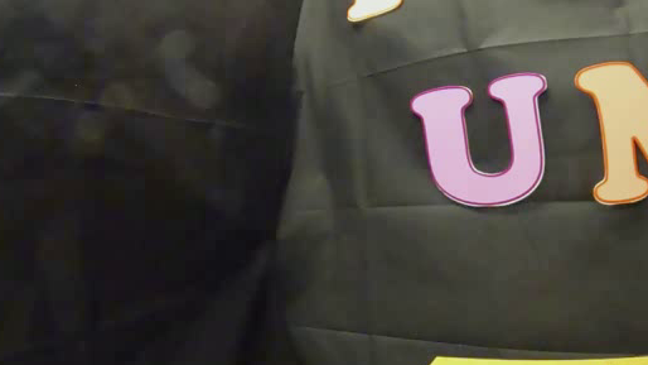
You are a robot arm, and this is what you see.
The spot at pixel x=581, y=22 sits 61.1 cm from the camera.
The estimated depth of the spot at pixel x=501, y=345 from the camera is 69.1 cm.
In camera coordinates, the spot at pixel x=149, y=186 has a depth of 63.8 cm.
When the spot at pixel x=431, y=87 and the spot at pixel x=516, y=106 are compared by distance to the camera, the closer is the spot at pixel x=516, y=106.
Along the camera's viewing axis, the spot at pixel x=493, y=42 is 74.2 cm out.
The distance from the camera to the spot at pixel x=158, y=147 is 66.4 cm.
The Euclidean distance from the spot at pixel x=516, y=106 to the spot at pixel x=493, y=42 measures 17.3 cm.
